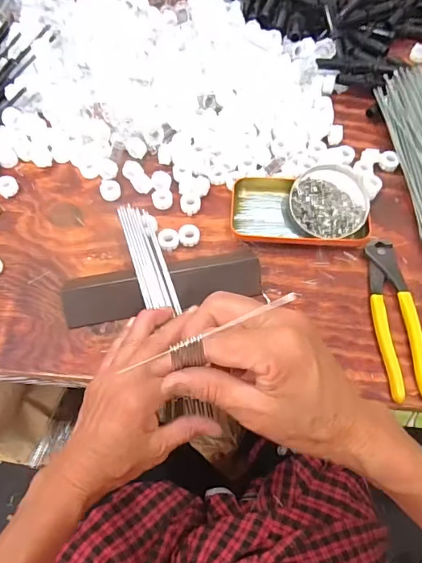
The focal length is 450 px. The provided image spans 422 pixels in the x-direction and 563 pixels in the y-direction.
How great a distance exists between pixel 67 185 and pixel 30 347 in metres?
0.197

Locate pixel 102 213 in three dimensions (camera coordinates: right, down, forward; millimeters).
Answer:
(-119, -73, 511)

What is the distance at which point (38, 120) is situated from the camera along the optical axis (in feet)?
1.831

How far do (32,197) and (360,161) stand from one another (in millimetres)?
374

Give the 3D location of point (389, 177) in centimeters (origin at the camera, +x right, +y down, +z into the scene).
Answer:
(20.4, -11.7, 53.3)

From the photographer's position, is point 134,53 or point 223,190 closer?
point 223,190

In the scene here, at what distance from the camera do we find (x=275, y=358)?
0.841 feet

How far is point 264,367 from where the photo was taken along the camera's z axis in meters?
0.258

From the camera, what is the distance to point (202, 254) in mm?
489

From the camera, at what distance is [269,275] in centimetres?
47.8

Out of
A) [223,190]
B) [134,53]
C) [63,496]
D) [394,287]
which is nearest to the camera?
[63,496]

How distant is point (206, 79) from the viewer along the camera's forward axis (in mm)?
574

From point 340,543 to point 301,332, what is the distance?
0.364 meters

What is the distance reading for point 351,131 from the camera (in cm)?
57.6

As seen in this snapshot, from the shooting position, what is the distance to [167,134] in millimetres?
543

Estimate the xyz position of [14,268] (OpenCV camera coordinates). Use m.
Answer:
(-0.204, -0.012, 0.478)

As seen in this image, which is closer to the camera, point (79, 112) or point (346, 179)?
point (346, 179)

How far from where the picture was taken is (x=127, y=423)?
34.8 centimetres

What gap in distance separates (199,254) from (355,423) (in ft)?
0.882

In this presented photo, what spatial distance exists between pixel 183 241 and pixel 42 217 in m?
0.160

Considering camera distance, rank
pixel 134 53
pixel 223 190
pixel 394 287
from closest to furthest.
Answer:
pixel 394 287 → pixel 223 190 → pixel 134 53

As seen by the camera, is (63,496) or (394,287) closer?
(63,496)

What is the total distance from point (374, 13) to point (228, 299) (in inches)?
21.60
